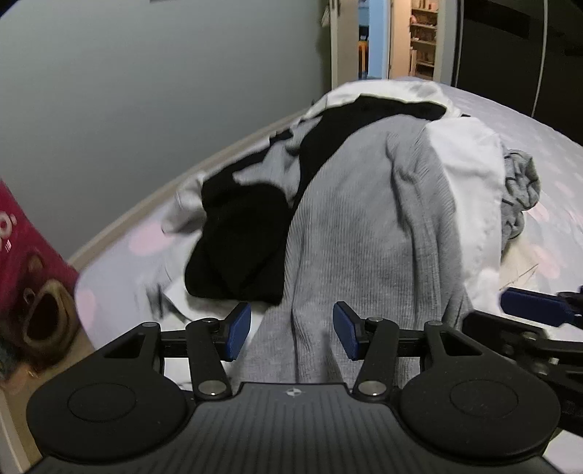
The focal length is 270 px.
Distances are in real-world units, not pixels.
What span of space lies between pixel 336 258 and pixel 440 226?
76mm

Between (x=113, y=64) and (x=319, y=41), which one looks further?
(x=319, y=41)

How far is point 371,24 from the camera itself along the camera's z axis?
231.6 centimetres

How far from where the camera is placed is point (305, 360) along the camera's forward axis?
0.15 metres

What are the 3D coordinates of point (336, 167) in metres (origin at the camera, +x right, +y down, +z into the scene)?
(0.029, -0.054, 0.181)

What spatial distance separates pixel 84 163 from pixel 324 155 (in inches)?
38.28

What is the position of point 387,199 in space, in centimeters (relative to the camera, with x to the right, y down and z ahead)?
(6.1, -3.1, 17.0)

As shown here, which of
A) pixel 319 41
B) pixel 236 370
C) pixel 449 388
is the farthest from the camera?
pixel 319 41

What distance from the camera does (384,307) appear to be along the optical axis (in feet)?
0.53

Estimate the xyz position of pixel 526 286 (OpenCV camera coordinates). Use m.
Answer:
(0.251, 0.043, 0.213)

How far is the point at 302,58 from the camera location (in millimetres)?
1360

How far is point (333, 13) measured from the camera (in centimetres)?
124.6

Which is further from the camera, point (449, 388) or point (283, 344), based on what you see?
point (283, 344)

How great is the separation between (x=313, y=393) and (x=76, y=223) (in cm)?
111.9

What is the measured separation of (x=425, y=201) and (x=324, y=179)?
0.234ft

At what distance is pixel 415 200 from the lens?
16.9 centimetres

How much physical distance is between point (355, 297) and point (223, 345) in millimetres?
97

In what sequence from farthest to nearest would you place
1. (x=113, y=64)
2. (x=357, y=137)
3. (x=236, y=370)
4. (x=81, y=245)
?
(x=81, y=245) → (x=113, y=64) → (x=357, y=137) → (x=236, y=370)

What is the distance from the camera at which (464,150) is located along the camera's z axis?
7.45 inches

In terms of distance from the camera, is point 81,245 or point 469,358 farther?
point 81,245

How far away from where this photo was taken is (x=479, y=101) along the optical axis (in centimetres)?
91.9

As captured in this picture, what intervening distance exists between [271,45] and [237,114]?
0.44m

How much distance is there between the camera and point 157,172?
1054 mm
